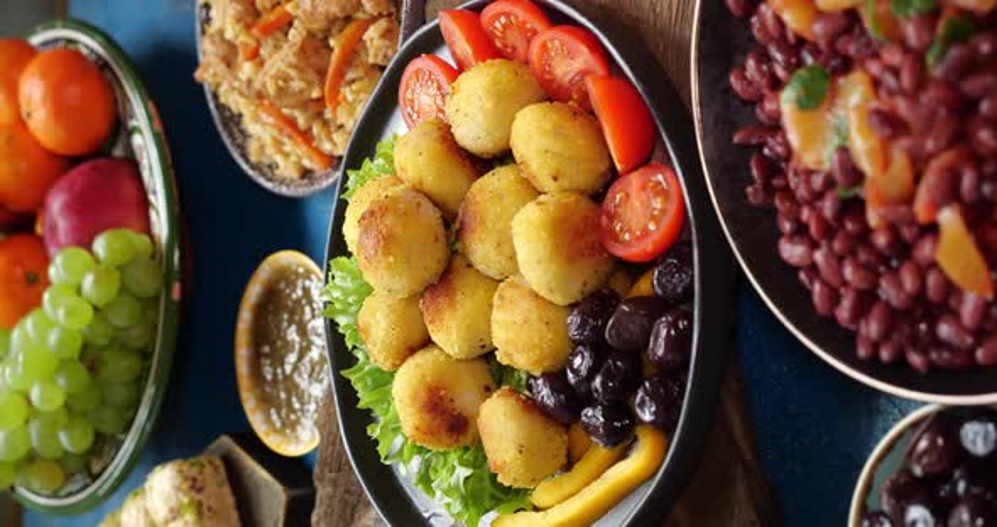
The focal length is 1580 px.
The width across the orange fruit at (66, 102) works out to 7 cm.
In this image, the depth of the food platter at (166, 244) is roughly 93 cm.
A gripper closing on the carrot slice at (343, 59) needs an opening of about 1 cm.
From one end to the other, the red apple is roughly 7 cm.
